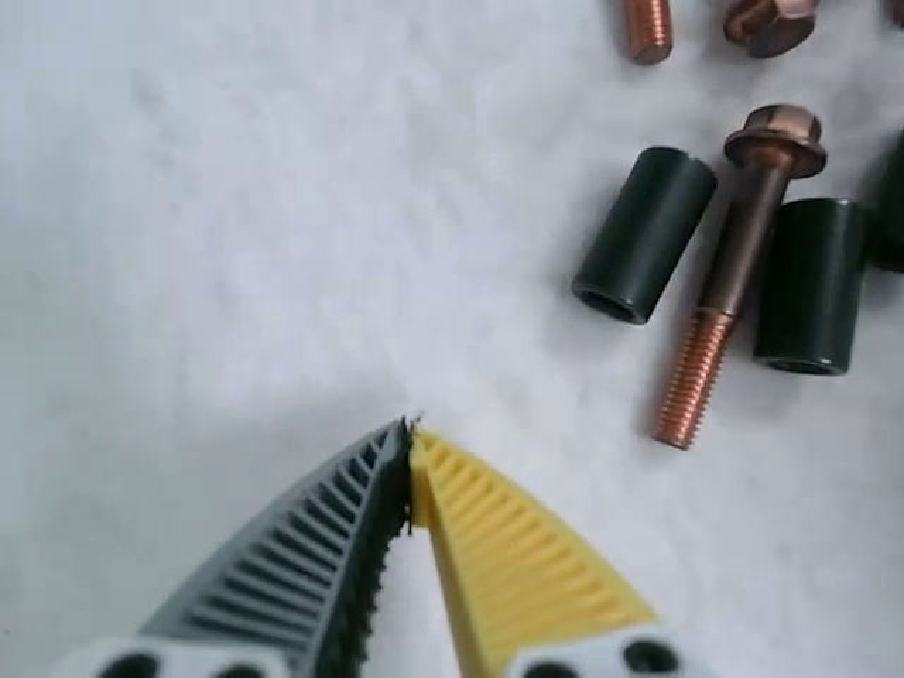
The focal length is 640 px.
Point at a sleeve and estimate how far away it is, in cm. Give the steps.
Location: (646, 232)
Edge pixels: (604, 312), (687, 153)
Span in pixels = √((687 − 604)² + (312 − 153)²) = 179 px
True span ≈ 3.7 cm
Distance = focal length × true span / span in pixels = 640 × 3.7 / 179 = 13.2 cm
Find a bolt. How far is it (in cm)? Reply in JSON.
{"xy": [735, 270], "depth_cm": 13.5}
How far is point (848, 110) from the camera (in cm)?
14.9
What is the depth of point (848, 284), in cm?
12.9
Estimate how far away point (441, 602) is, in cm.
13.8
